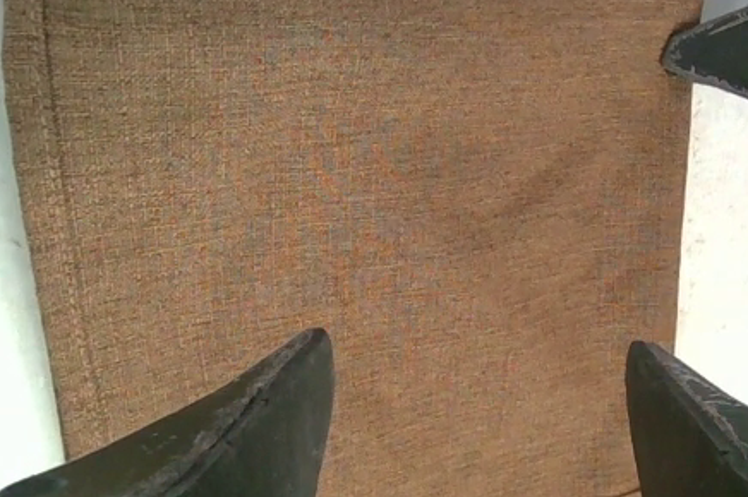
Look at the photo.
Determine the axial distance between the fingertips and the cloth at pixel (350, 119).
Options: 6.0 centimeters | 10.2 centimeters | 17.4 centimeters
10.2 centimeters
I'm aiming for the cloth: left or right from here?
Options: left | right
left
